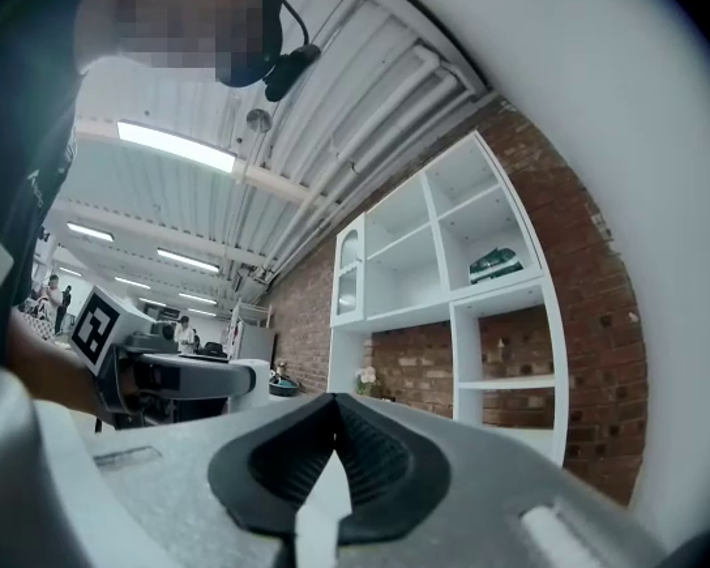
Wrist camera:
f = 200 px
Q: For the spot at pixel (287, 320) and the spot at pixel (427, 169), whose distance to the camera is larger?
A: the spot at pixel (287, 320)
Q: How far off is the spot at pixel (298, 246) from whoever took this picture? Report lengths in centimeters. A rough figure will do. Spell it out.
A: two hundred sixty-six centimetres
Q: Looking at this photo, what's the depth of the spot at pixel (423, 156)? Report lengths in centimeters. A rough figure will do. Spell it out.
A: one hundred thirty-nine centimetres
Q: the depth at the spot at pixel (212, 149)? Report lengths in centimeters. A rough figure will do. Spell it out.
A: one hundred twenty-six centimetres
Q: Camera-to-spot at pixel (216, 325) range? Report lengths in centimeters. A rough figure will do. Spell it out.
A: five hundred seven centimetres
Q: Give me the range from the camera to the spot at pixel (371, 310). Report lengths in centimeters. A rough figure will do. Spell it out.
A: ninety-seven centimetres
